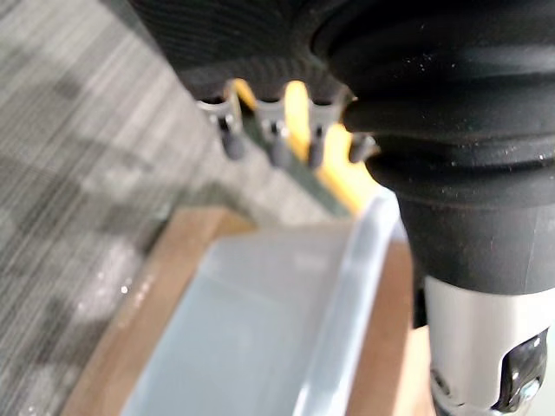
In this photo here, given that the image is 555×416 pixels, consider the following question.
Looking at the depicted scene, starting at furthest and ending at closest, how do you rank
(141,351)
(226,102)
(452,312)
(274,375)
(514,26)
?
(141,351) → (274,375) → (226,102) → (452,312) → (514,26)

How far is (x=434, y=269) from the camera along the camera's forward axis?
0.225 ft

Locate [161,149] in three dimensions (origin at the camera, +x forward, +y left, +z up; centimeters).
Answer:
(53.8, 25.5, 13.8)

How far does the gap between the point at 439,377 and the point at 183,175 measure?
57.8 centimetres

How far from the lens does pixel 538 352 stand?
66mm

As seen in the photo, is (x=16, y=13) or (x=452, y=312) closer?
(x=452, y=312)

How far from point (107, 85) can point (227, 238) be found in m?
0.364

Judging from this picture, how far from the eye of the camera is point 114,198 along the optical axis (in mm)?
481

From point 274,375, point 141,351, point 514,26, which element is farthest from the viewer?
point 141,351

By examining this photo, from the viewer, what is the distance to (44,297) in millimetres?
411

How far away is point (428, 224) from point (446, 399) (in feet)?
0.231

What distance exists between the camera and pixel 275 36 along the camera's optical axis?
70 millimetres

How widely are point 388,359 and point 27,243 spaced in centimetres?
51.7

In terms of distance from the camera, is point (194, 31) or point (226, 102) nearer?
point (194, 31)

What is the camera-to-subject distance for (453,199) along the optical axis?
0.051 metres

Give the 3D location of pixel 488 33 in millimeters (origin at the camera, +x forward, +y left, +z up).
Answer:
(40, -32, 29)

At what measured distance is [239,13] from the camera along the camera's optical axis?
0.064m

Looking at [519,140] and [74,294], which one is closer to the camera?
[519,140]

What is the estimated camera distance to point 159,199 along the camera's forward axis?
539 millimetres

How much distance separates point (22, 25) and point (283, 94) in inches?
21.16

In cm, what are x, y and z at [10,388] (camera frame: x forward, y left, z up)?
(38.0, 41.3, -25.9)

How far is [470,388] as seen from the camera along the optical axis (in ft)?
0.257
